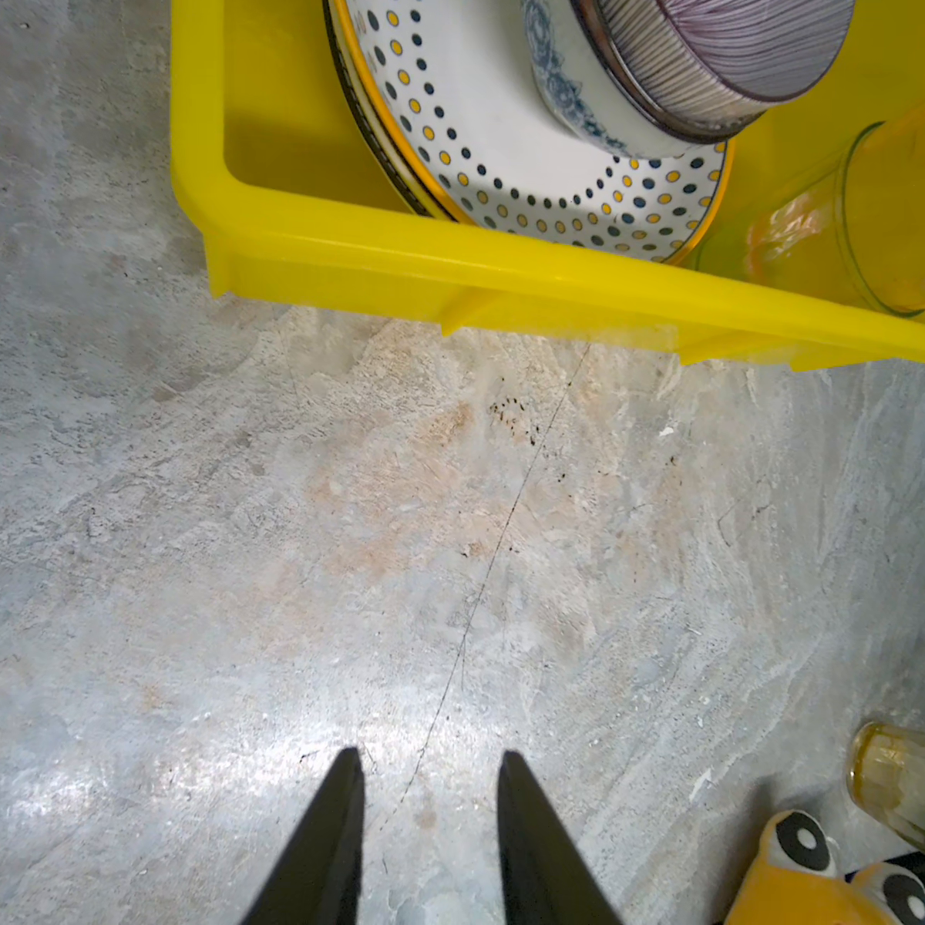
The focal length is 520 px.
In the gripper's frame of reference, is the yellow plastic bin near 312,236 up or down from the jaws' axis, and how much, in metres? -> 0.079 m up
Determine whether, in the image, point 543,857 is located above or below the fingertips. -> below
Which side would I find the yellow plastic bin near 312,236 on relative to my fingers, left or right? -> left
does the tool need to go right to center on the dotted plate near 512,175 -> yep
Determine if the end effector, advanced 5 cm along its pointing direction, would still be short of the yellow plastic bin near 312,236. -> yep
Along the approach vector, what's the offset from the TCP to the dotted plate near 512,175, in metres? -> 0.197 m
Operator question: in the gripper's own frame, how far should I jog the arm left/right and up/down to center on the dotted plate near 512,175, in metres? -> 0.041 m right, 0.096 m up
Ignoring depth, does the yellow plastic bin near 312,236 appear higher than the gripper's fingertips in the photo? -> yep
